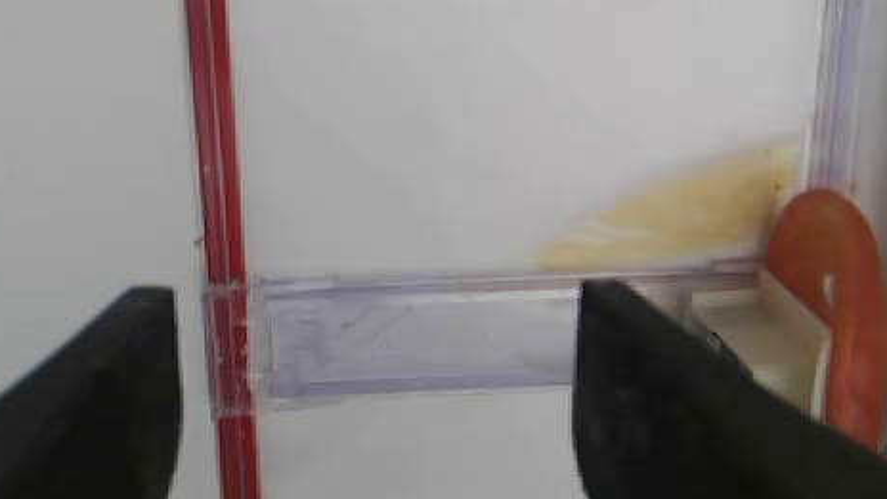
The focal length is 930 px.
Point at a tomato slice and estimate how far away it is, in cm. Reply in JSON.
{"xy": [822, 255], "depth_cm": 23.0}
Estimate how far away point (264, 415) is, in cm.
27.2
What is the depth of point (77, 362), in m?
0.10
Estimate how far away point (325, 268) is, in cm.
26.0
